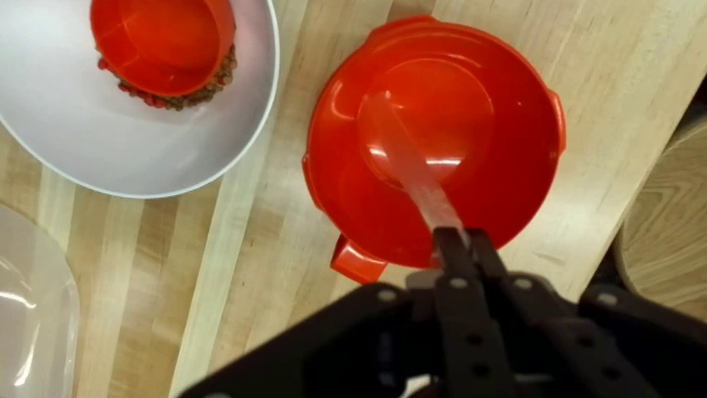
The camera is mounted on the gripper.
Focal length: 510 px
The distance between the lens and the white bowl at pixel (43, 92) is 0.32 m.
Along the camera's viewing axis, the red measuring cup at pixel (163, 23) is 0.32 m out.
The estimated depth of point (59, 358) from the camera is 0.44 m.
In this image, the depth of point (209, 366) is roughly 0.44 m.
